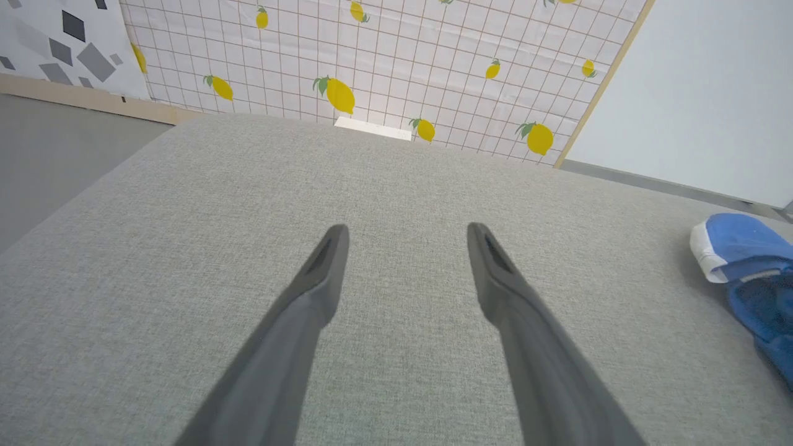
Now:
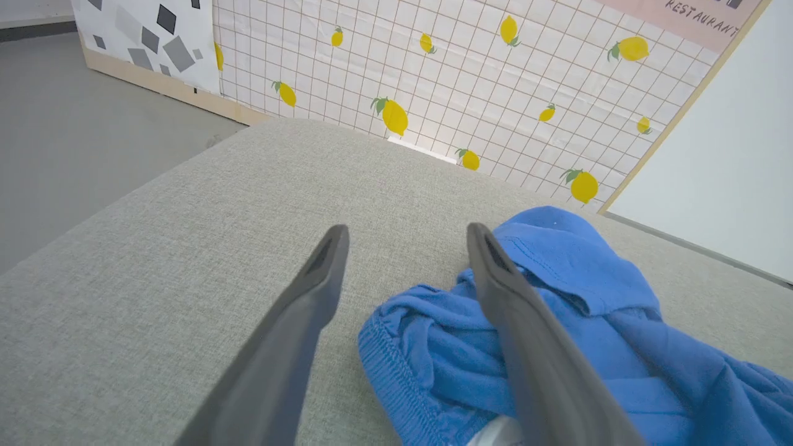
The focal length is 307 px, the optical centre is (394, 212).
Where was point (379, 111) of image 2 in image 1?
[323, 92]
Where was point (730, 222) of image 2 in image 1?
[683, 152]
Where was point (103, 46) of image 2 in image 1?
[11, 66]
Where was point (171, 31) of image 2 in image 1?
[81, 38]
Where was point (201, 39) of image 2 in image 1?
[116, 43]
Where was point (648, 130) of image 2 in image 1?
[593, 73]
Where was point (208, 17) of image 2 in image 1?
[118, 16]
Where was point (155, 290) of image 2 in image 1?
[54, 333]
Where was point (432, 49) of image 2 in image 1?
[365, 18]
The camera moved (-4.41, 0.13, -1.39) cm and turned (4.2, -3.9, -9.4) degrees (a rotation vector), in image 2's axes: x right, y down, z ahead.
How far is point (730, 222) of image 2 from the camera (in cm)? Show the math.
Match in image 1: (683, 152)
Lens distortion: too large to triangulate
Depth by eye ≈ 102.0 cm
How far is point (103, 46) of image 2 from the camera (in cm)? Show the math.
Match in image 1: (11, 66)
Lens distortion: too large to triangulate
Depth by eye ≈ 98.8 cm
